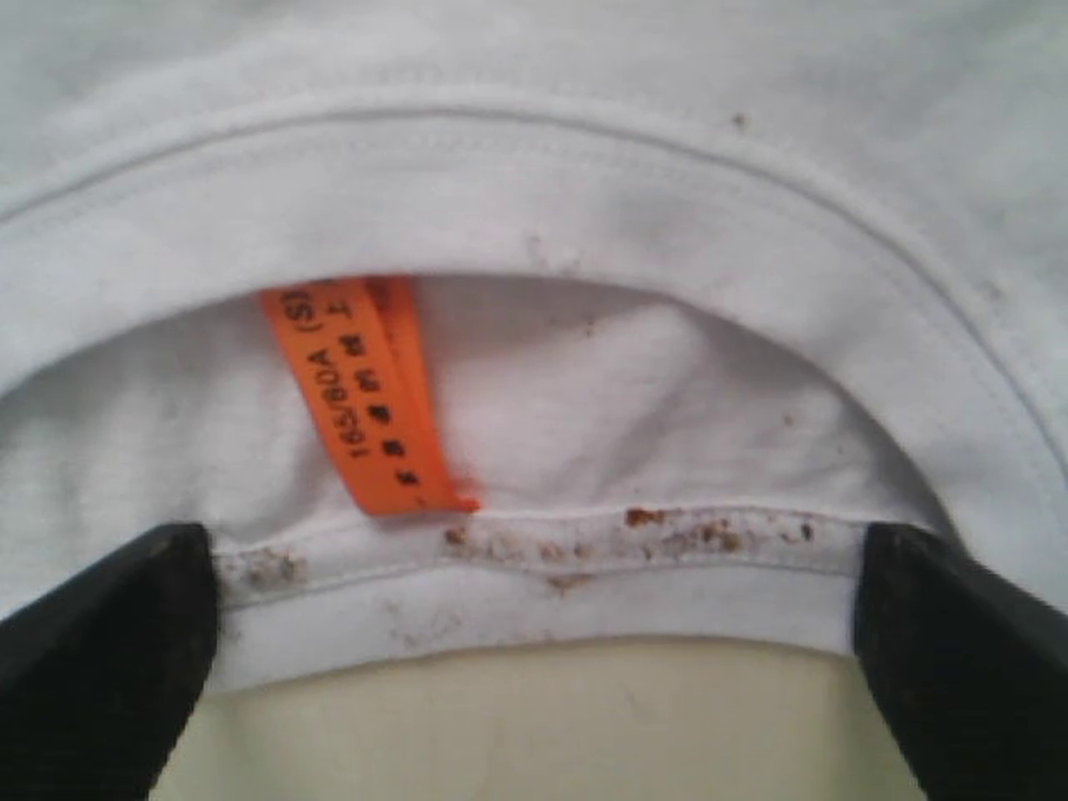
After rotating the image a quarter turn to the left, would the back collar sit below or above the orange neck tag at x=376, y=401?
Above.
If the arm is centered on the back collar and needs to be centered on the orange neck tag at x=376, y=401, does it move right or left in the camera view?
Left.
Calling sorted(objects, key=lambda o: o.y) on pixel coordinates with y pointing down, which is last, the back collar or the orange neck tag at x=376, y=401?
The back collar.
